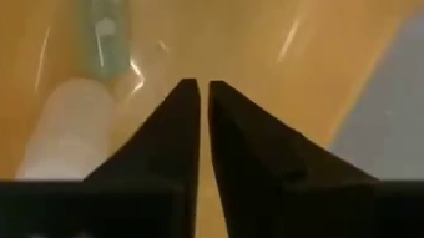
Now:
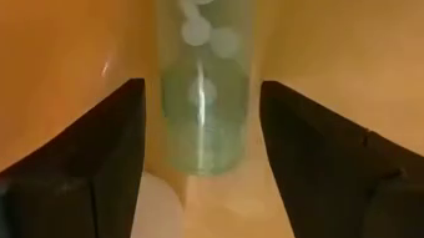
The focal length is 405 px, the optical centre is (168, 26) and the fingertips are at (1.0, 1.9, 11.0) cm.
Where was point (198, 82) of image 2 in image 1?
[103, 21]
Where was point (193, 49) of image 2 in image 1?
[96, 1]
